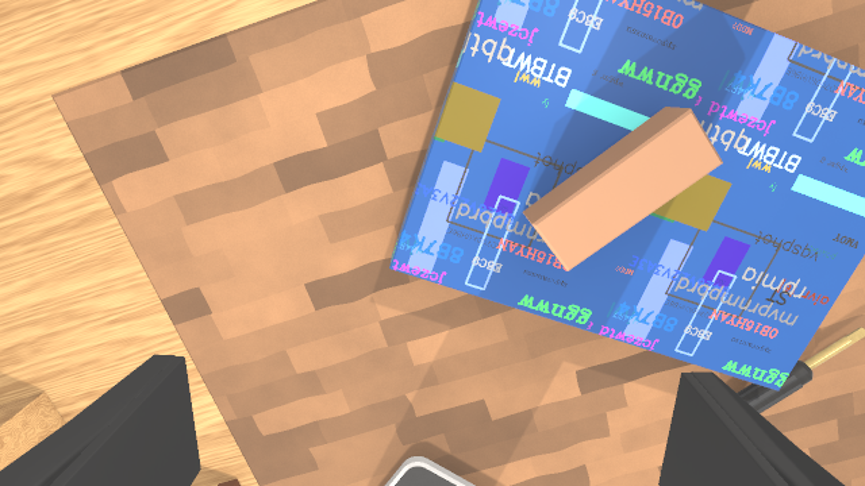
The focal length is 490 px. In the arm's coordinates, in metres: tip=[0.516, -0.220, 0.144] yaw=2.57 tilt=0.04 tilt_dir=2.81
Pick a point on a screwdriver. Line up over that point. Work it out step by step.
Screwdriver: at (798, 375)
Where the gripper would land: (425, 208)
Error right in the image ≈ 0.220 m
Error up in the image ≈ -0.098 m
Image right, in the arm's axes = (cos(yaw), sin(yaw)) = (cos(2.57), sin(2.57)) = (-0.841, 0.541)
Image up, in the arm's axes = (-sin(yaw), cos(yaw)) = (-0.541, -0.841)
Move = error right * image right + error up * image up = 0.220 * (-0.841, 0.541) + (-0.098) * (-0.541, -0.841) = (-0.132, 0.201) m
Goal = tip + move = (0.516, -0.220) + (-0.132, 0.201) = (0.384, -0.019) m
Distance to move = sqrt((-0.132)^2 + 0.201^2) = 0.240 m
Lined up to begin with (within 0.02 m)? 0.240 >= 0.02, so no
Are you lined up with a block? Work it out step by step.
Block: at (623, 185)
Where the gripper would land: (425, 208)
Error right in the image ≈ 0.086 m
Error up in the image ≈ 0.017 m
Image right, in the arm's axes = (cos(yaw), sin(yaw)) = (cos(2.57), sin(2.57)) = (-0.841, 0.541)
Image up, in the arm's axes = (-sin(yaw), cos(yaw)) = (-0.541, -0.841)
Move = error right * image right + error up * image up = 0.086 * (-0.841, 0.541) + 0.017 * (-0.541, -0.841) = (-0.082, 0.032) m
Goal = tip + move = (0.516, -0.220) + (-0.082, 0.032) = (0.434, -0.188) m
Distance to move = sqrt((-0.082)^2 + 0.032^2) = 0.088 m
Lined up (within 0.02 m)? 0.088 >= 0.02, so no
